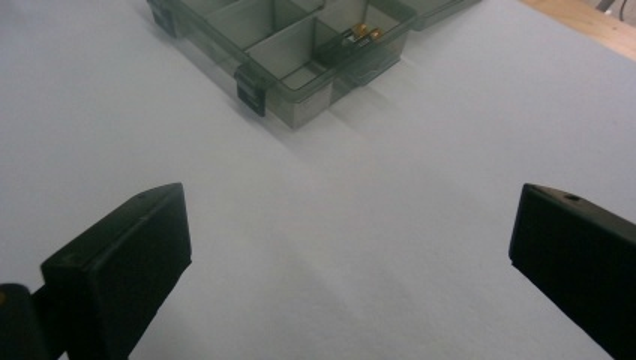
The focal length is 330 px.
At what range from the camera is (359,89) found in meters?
0.260

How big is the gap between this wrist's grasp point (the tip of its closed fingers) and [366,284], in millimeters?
92

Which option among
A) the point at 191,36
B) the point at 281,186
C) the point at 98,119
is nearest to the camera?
the point at 281,186

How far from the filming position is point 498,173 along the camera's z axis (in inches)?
8.95

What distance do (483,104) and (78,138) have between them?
302mm

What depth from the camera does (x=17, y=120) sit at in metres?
0.229

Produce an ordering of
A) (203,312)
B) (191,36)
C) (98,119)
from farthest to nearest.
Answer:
(191,36)
(98,119)
(203,312)

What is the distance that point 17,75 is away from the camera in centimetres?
25.0

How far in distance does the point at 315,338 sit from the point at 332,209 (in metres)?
0.075

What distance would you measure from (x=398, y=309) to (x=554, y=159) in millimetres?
165

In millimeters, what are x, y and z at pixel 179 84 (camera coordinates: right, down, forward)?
(-108, -74, 254)

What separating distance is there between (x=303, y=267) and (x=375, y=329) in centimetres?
5.1

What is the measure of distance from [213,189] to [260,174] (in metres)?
0.031

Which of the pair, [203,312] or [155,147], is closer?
[203,312]

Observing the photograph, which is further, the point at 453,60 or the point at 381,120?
the point at 453,60

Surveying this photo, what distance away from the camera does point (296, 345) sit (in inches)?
6.58

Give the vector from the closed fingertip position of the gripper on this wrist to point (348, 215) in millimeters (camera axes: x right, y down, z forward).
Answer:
(11, 16, 93)

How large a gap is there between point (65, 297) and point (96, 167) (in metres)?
0.190

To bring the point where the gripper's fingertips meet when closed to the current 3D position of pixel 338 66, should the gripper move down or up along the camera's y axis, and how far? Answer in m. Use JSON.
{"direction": "up", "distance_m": 0.081}

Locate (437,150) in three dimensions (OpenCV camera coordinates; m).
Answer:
(0.086, -0.021, 0.234)

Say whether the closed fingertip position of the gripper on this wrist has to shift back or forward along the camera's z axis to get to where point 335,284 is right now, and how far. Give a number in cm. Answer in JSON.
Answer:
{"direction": "forward", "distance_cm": 7.2}

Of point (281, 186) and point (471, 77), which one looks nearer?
point (281, 186)

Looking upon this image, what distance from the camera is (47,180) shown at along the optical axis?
20.7 centimetres

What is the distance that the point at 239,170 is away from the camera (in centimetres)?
21.8

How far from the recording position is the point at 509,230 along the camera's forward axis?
0.206 metres

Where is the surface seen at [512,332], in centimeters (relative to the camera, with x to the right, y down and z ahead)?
(10.6, 8.3, 17.6)

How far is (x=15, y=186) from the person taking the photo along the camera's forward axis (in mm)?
204
